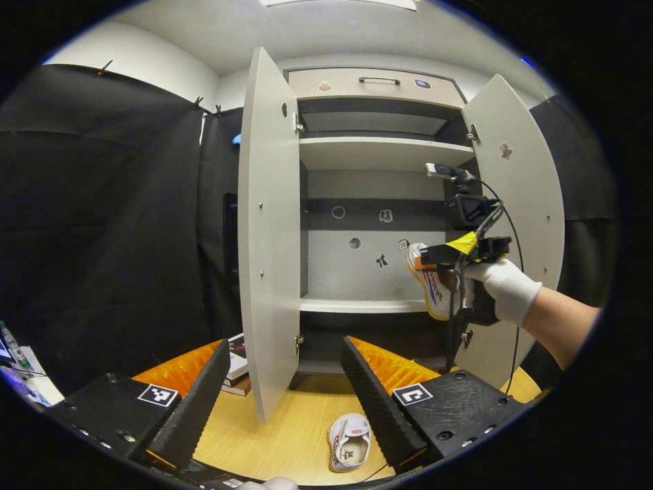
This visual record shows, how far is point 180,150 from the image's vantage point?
73.7 centimetres

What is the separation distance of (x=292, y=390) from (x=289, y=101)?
82.7 cm

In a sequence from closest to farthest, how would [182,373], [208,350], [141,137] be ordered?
[182,373]
[208,350]
[141,137]

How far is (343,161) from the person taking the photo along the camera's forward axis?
2.007 ft

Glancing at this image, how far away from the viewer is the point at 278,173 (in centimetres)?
32.3

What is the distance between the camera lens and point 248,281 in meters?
0.231

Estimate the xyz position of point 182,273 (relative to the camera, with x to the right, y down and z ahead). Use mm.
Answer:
(-591, 134, 774)

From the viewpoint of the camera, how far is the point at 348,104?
0.479 metres

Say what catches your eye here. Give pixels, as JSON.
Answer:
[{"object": "wooden floor", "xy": [280, 431]}]

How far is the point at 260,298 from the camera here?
258mm

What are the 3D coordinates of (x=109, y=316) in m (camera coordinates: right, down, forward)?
(-0.720, 0.281, 0.441)

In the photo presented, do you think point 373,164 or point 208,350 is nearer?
point 208,350

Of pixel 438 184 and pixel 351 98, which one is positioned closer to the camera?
pixel 351 98

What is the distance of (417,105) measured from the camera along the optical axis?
17.63 inches

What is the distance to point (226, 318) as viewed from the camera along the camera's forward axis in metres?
0.919

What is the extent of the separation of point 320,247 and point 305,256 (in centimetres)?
7.7

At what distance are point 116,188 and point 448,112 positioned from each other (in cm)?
110.3

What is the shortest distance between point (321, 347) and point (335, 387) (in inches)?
5.98
